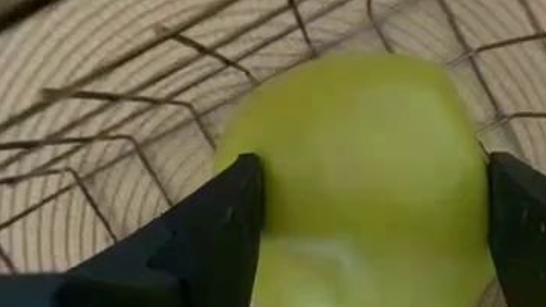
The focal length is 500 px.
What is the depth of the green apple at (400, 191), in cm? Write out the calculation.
Real size ≈ 4.7 cm
Endpoints: (263, 231), (483, 168)
Size in pixels = √((483 − 263)² + (231 − 168)²) = 229 px
Depth = focal length × real size / size in pixels = 500 × 4.7 / 229 = 10.3 cm
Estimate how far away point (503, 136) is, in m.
0.20
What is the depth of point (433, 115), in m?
0.10
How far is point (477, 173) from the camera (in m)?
0.10
